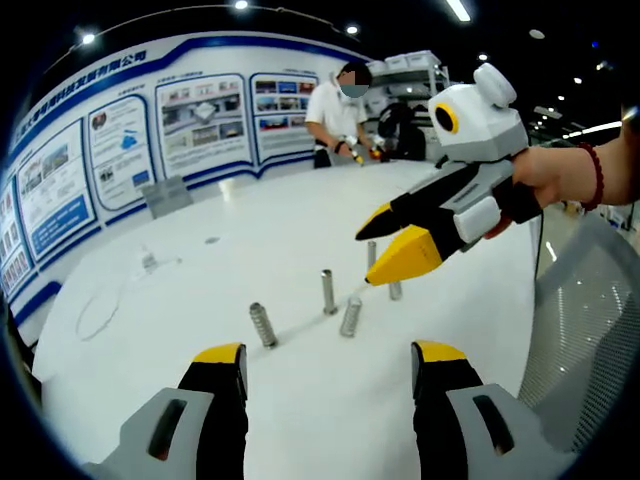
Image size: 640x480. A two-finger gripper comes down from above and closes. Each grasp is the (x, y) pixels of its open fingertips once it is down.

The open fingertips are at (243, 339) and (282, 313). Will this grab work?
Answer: Yes

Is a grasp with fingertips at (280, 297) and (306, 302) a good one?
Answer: No

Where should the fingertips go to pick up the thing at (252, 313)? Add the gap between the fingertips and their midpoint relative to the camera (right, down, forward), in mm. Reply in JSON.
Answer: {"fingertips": [[251, 324], [278, 332]], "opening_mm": 33, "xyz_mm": [-61, 83, 194]}

